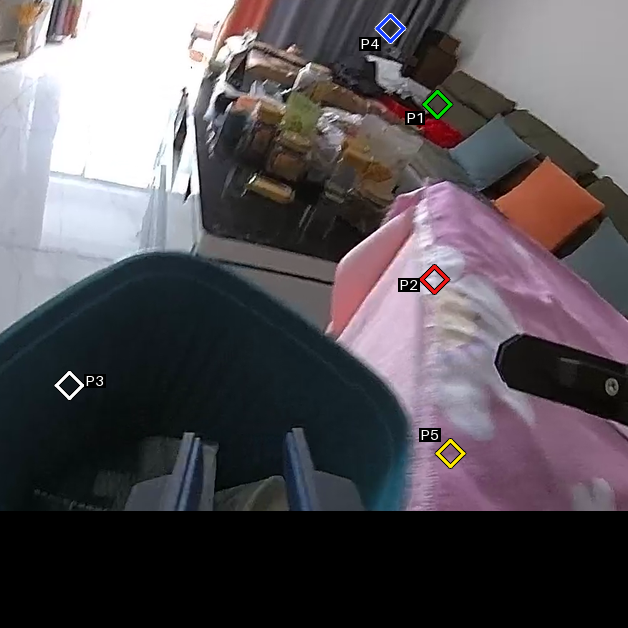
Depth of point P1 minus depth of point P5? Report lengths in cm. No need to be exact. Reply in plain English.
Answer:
274cm more distance.
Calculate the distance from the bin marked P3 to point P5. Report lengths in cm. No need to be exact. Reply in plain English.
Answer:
roughly 19cm
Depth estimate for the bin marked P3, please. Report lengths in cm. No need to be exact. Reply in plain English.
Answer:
That's 20cm.
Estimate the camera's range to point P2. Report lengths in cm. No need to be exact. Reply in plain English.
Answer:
26cm, roughly.
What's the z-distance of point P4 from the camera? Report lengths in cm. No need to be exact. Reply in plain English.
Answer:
Approximately 344cm.
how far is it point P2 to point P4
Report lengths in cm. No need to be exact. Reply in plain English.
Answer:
It's about 382cm.
